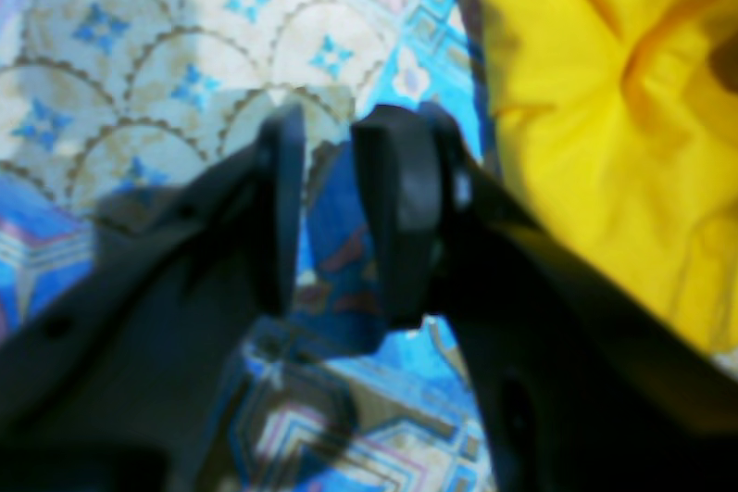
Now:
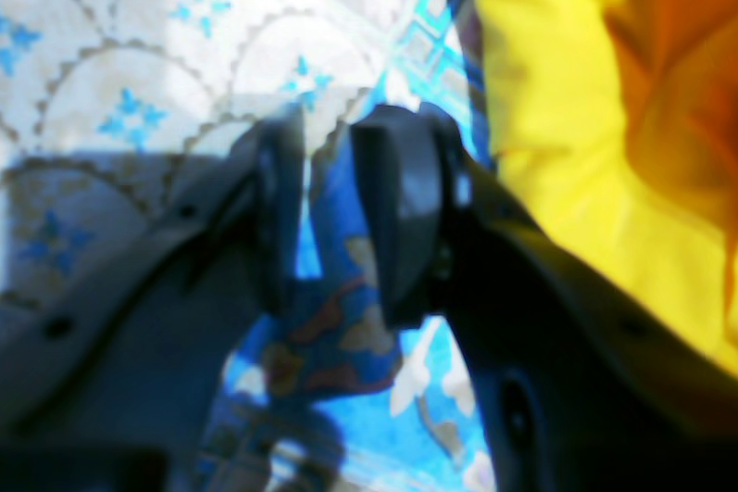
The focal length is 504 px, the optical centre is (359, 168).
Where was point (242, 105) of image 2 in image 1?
[279, 75]
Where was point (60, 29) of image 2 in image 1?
[143, 19]
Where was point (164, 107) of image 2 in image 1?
[219, 78]
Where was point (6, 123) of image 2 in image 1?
[105, 91]
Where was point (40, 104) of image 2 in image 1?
[128, 76]
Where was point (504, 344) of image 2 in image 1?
on the gripper
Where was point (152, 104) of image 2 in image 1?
[210, 75]
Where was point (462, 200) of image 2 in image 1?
on the gripper
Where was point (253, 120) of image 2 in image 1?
[289, 89]
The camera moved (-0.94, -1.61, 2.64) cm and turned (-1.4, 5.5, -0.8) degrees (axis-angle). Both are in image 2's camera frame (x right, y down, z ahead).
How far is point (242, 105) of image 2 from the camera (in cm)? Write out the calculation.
Same point in image 1: (279, 75)
Lens distortion: small
With the camera's turn undone = (279, 75) rotated by (1.4, -5.5, 0.8) degrees = (229, 59)
Disparity in y = 59 − 105 = -46 px
Pixels from centre = 59 − 168 = -109 px
Depth = (focal length × move down − pixels from centre × move ahead) / disparity = (504 × (-1.61) − (-109) × 2.64) / (-46) = (-811.44 − (-287.76)) / (-46) = -523.68 / (-46) = 11.4 cm
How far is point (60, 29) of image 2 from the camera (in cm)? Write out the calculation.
Same point in image 1: (143, 19)
Lens distortion: small
With the camera's turn undone = (143, 19) rotated by (1.4, -5.5, 0.8) degrees = (83, -6)
Disparity in y = -6 − 29 = -35 px
Pixels from centre = -6 − 168 = -174 px
Depth = (focal length × move down − pixels from centre × move ahead) / disparity = (504 × (-1.61) − (-174) × 2.64) / (-35) = (-811.44 − (-459.36)) / (-35) = -352.08 / (-35) = 10.1 cm
